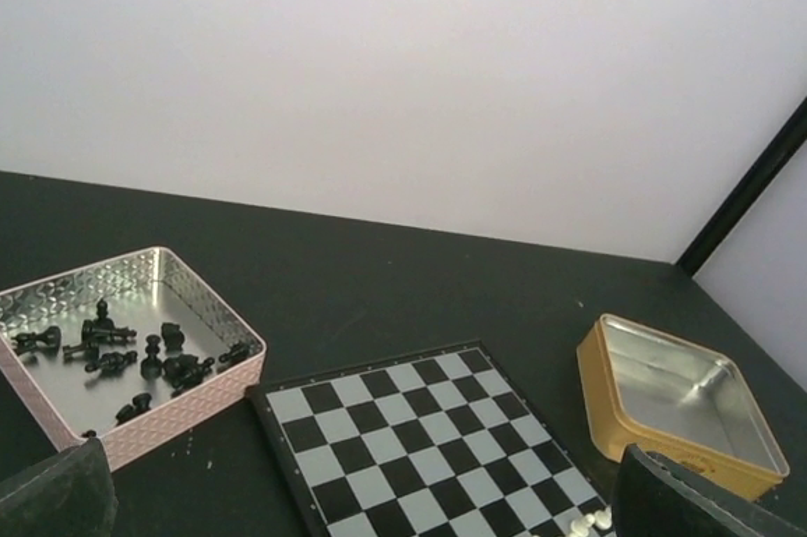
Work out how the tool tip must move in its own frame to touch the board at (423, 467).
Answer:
1.9 inches right, 10.7 inches down, 11.4 inches forward.
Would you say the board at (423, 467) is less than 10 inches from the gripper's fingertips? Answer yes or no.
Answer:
No.
